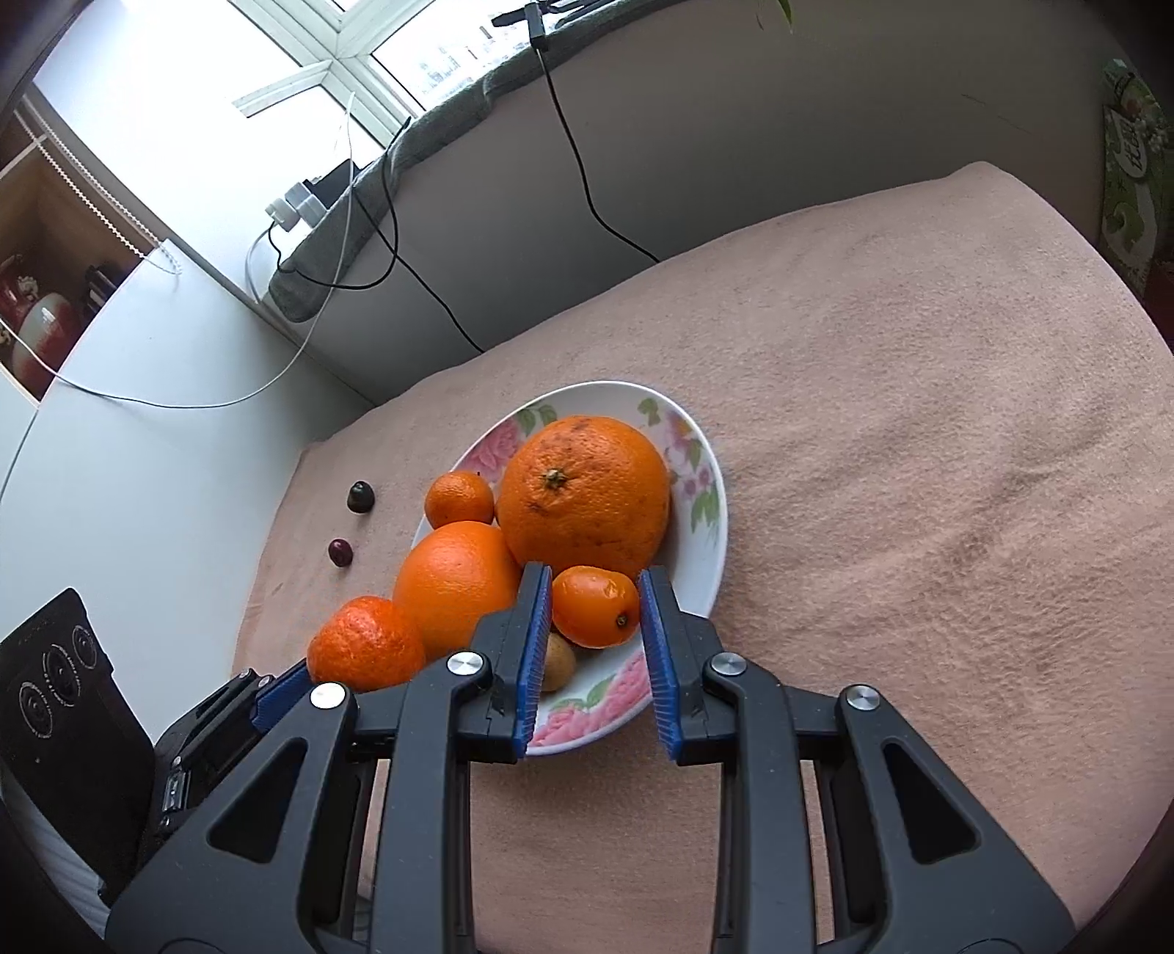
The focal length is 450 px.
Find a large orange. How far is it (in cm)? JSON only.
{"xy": [585, 488], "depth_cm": 16.0}
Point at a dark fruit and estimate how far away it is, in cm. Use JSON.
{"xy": [360, 498], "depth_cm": 35.6}
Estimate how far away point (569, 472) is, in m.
0.164
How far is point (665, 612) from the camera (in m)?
0.097
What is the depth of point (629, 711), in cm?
13.2
